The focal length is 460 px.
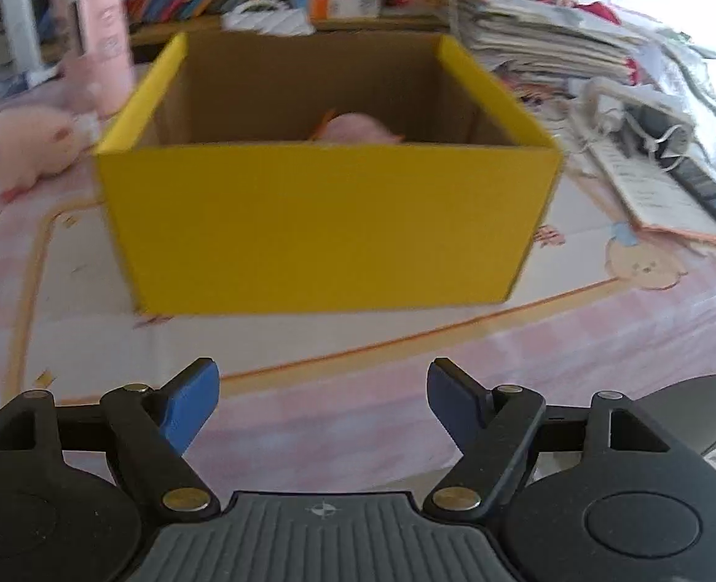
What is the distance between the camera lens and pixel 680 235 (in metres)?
0.38

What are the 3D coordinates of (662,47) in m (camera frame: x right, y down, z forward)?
(0.842, -0.628, 0.905)

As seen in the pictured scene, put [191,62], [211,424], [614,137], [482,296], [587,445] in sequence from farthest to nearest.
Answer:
[614,137]
[191,62]
[482,296]
[211,424]
[587,445]

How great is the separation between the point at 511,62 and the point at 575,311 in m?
0.42

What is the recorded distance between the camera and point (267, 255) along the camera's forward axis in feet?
0.78

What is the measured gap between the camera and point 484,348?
273mm

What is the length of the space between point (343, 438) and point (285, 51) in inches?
11.91

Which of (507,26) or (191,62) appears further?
(507,26)

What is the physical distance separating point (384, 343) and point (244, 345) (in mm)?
81

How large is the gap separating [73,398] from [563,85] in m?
0.69

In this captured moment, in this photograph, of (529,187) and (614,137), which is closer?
(529,187)

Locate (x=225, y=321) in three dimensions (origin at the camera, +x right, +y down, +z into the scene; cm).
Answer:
(-7.9, 1.9, 26.7)

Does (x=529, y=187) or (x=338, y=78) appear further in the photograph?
(x=338, y=78)

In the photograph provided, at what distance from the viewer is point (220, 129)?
0.39 metres

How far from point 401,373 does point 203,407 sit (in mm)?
155

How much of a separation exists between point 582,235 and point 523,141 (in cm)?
15.5

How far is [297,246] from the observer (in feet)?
0.77

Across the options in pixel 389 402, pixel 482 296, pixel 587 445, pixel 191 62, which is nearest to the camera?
pixel 587 445

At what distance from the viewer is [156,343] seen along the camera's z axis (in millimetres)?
251

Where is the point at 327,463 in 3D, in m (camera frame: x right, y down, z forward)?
(-0.017, 0.106, 0.268)

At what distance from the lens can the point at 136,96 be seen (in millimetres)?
225

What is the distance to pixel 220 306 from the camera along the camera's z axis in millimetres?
262

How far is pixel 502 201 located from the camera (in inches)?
9.05
